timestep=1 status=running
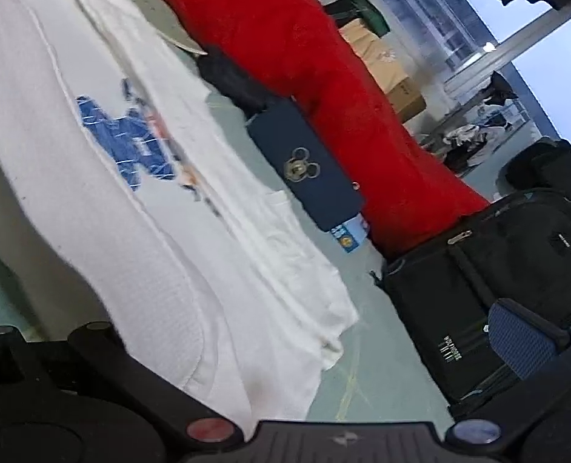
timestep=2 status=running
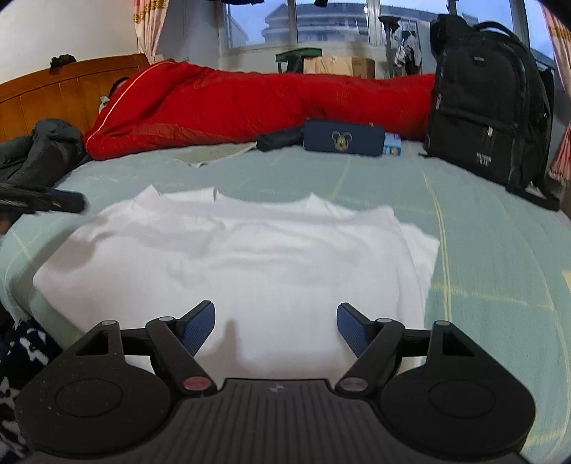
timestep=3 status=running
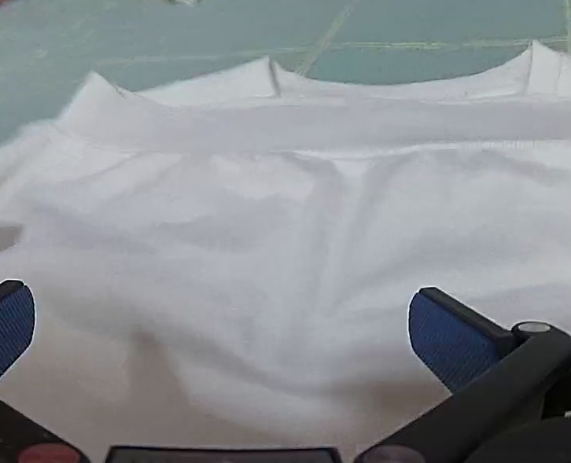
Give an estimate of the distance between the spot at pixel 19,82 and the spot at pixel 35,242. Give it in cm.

28.2 centimetres

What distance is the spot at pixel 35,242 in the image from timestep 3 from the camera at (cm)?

26.0 centimetres

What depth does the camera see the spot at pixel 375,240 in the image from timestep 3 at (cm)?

20.6 centimetres

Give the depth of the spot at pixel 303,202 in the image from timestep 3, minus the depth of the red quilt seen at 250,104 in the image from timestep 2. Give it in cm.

-52.2 centimetres

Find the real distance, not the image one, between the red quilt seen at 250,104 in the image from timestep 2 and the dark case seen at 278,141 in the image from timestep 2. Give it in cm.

22.9 centimetres

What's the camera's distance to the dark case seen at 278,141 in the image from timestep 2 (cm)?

64.2 centimetres

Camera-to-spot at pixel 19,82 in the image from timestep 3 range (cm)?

47.5 centimetres

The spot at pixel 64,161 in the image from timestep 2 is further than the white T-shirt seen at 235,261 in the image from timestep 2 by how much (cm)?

50.2 centimetres

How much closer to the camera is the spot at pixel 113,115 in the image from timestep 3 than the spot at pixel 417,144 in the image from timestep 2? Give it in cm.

35.4 centimetres

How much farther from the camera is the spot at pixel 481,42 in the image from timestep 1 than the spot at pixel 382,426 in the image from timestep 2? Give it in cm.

231.1 centimetres

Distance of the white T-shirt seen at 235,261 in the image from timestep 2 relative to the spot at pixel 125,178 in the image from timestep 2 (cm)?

50.2 centimetres

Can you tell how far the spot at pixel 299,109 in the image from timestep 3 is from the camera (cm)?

29.0 centimetres

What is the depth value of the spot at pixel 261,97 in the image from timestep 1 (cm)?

67.9 centimetres

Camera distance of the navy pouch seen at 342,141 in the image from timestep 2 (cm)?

58.5 centimetres

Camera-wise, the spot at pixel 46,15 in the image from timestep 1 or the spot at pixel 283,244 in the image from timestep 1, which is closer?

the spot at pixel 46,15 in the image from timestep 1

